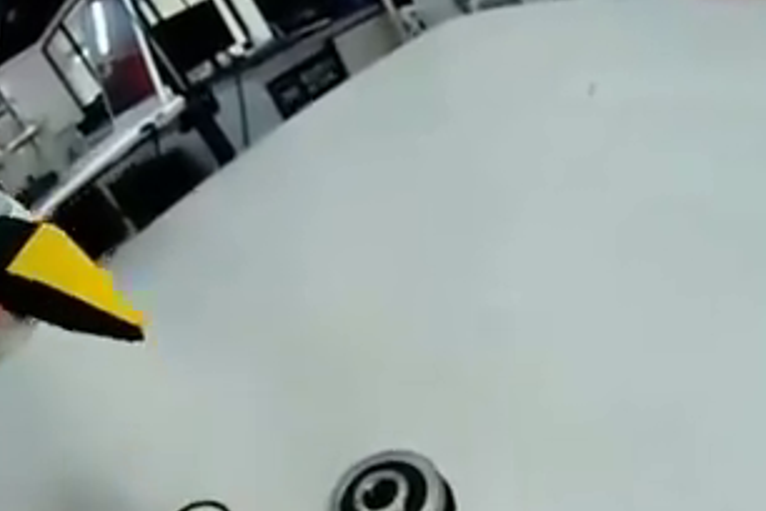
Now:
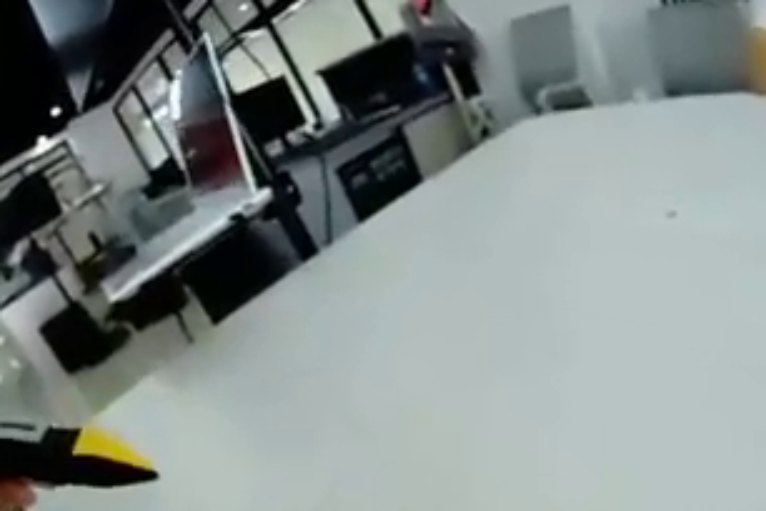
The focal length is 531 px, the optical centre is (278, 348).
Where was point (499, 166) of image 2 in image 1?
[428, 56]
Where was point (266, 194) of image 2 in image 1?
[178, 102]
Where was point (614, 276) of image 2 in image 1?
[527, 147]
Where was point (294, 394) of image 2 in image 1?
[203, 287]
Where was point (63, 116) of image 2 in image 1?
out of view
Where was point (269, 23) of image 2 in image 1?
out of view
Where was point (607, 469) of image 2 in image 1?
[514, 325]
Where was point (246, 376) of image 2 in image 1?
[160, 278]
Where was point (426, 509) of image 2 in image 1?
[325, 379]
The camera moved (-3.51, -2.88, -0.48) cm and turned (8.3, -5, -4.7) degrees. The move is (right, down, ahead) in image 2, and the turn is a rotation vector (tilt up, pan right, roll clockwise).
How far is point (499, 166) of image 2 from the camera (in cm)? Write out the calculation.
Match in image 1: (428, 56)
Lens distortion: too large to triangulate
Depth by eye ~ 76.9 cm
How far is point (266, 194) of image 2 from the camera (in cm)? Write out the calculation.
Match in image 1: (178, 102)
Lens distortion: too large to triangulate
Depth by eye ~ 70.0 cm
